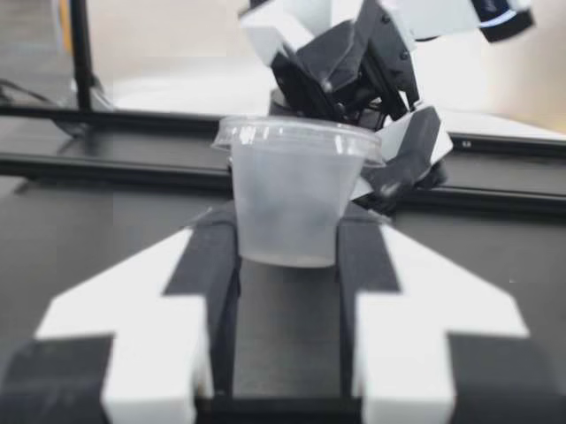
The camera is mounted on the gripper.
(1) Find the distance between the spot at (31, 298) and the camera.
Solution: 442 millimeters
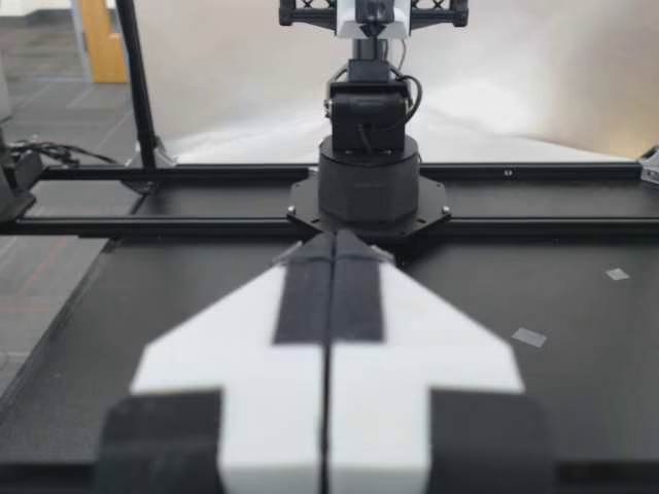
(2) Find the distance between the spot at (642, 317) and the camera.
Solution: 651 millimeters
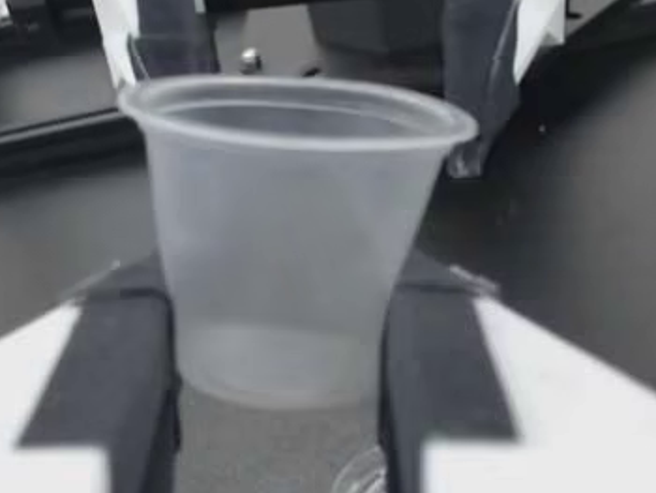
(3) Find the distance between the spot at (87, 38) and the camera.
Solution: 792 millimeters
